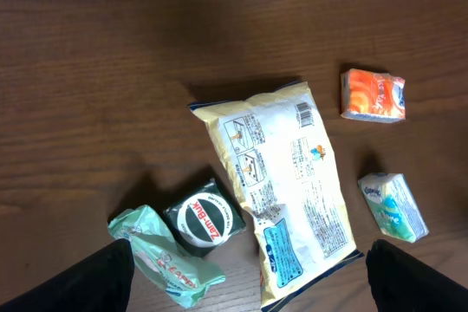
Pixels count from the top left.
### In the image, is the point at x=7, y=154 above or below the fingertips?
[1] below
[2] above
[2]

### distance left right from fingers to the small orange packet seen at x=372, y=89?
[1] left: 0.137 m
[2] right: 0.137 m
[2]

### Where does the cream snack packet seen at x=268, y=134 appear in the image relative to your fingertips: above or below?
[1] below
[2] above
[2]

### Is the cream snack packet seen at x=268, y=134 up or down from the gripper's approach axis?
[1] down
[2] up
[1]

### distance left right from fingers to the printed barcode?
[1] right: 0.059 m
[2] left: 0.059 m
[1]

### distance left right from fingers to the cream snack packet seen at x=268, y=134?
right: 0.019 m

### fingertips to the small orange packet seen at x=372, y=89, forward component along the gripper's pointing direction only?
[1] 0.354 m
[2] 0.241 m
[2]

